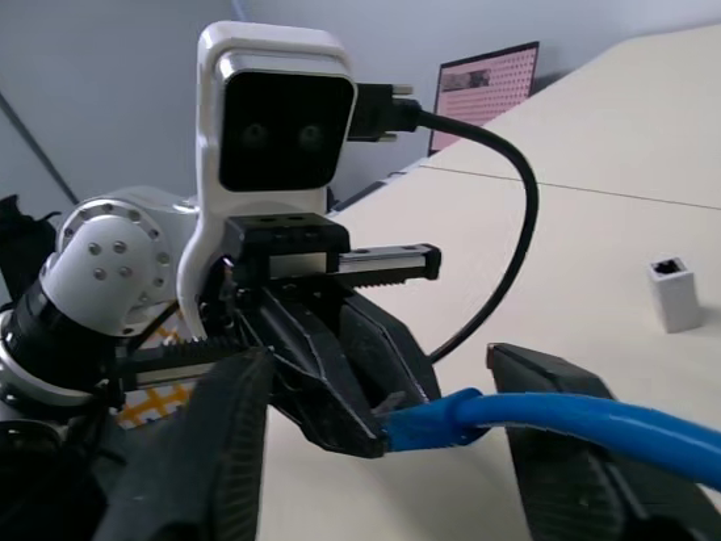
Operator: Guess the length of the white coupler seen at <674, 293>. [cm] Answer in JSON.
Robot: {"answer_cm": 3.6}
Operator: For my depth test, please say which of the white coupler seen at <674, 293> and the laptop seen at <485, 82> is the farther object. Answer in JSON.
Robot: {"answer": "laptop"}
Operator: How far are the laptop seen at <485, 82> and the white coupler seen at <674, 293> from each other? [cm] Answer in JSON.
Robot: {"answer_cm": 77.6}
